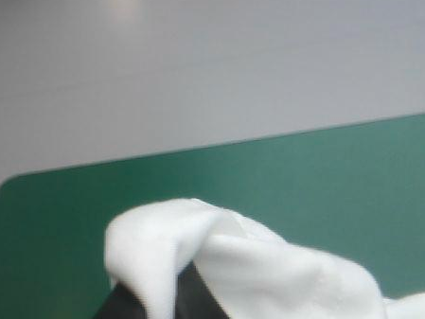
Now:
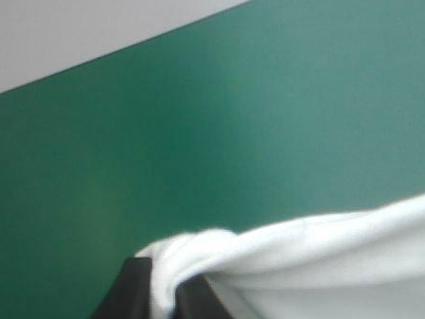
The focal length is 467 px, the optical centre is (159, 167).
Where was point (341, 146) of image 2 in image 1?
[328, 243]
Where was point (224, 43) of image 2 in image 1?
[247, 162]
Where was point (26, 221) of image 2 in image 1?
[74, 263]
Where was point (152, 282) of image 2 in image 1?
moved
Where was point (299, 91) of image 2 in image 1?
[300, 203]
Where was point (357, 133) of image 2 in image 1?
[340, 237]
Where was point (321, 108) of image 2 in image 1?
[315, 216]
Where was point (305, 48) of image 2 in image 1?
[306, 176]
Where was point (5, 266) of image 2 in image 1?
[52, 294]
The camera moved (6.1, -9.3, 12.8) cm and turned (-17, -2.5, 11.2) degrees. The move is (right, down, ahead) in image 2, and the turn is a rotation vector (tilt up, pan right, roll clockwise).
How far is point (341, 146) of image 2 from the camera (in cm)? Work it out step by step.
Same point in image 1: (328, 243)
Lens distortion: small
Without the rotation = (328, 243) rotated by (17, 2.5, -11.2) degrees = (351, 67)
Shift in y = 67 − 146 = -79 px
Pixels from centre = 67 − 167 = -100 px
Depth = (focal length × move down − pixels from centre × move ahead) ÷ shift = (467 × (-9.3) − (-100) × 12.8) ÷ (-79) = (-4343.1 − (-1280)) ÷ (-79) = -3063.1 ÷ (-79) = 38.8 cm
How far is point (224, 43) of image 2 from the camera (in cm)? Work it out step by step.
Same point in image 1: (247, 162)
Lens distortion: small
Without the rotation = (247, 162) rotated by (17, 2.5, -11.2) degrees = (257, -2)
Shift in y = -2 − 43 = -45 px
Pixels from centre = -2 − 167 = -169 px
Depth = (focal length × move down − pixels from centre × move ahead) ÷ shift = (467 × (-9.3) − (-169) × 12.8) ÷ (-45) = (-4343.1 − (-2163.2)) ÷ (-45) = -2179.9 ÷ (-45) = 48.4 cm
